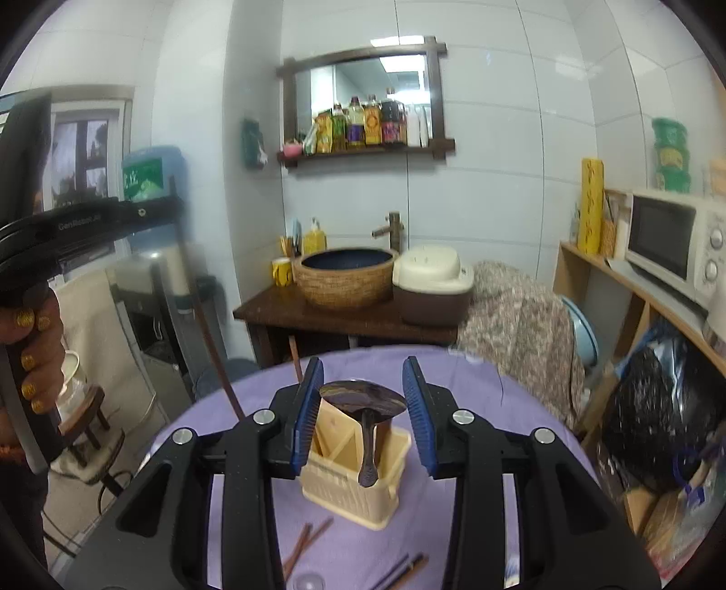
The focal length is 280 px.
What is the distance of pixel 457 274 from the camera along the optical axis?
749mm

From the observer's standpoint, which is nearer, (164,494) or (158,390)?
(164,494)

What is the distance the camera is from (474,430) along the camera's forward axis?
0.070m

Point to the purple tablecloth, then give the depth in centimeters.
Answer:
(454, 372), 55.3 centimeters

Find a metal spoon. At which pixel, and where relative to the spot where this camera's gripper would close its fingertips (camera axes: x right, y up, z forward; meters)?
(363, 397), offset (-0.001, -0.010, -0.010)

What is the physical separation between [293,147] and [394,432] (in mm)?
1141

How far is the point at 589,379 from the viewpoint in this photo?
82.6cm

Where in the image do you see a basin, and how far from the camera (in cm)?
[345,277], 84.0 cm

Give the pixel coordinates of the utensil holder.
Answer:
[354,481]

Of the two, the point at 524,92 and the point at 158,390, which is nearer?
the point at 524,92

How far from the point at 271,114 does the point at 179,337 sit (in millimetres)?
1033

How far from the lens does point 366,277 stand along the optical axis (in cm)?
85.3

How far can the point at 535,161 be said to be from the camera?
2.961 ft

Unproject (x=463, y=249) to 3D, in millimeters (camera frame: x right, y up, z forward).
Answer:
(427, 187, 1129)

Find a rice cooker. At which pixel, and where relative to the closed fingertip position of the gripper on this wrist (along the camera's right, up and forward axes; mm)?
(431, 291), offset (177, 43, 581)

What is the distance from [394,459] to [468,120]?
3.846 ft

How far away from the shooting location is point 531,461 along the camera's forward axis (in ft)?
0.189

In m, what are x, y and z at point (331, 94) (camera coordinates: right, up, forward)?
(-0.140, 0.894, 1.012)

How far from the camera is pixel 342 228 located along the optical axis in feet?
4.043

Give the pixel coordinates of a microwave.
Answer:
(672, 245)

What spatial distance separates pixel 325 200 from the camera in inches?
47.41

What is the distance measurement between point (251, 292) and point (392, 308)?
0.580 m

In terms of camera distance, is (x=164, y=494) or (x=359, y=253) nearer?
(x=164, y=494)
